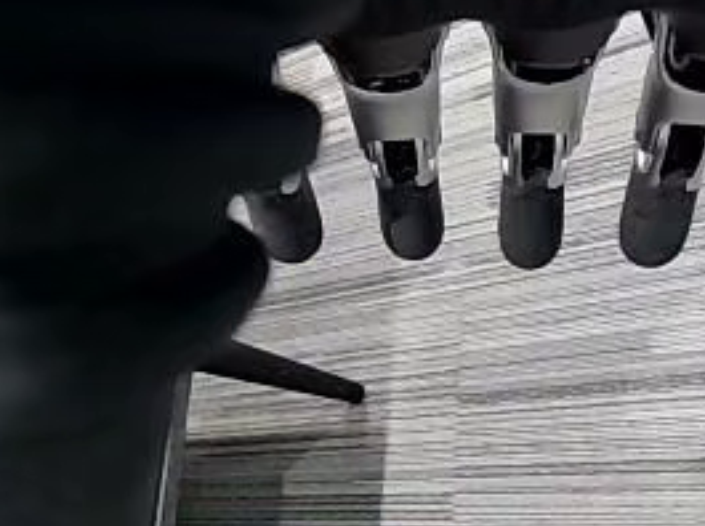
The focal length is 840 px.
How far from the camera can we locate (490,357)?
77.6 cm

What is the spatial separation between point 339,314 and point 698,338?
16.39 inches

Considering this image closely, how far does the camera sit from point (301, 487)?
2.961 ft

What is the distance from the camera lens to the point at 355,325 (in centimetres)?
91.8

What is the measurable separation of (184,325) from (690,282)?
25.94 inches

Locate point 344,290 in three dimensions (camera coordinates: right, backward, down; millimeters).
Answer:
(-8, -945, 32)

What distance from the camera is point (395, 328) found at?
874 mm

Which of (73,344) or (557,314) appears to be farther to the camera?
(557,314)

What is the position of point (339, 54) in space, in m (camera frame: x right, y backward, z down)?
(-0.002, -0.139, -0.033)

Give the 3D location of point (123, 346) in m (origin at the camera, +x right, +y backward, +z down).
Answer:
(-0.016, -0.062, 0.006)

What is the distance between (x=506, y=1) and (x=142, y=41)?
4.7 centimetres

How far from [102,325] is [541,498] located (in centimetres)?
68.9

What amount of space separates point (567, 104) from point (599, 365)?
1.900ft

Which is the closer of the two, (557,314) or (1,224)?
(1,224)

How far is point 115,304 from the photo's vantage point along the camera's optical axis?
0.199 ft

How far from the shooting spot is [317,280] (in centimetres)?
98.0

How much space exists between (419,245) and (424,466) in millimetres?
631

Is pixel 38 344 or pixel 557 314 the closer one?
pixel 38 344

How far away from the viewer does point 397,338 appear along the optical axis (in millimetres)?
866

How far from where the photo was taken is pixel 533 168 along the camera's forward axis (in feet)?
0.557

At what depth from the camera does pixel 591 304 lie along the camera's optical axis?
71.6cm
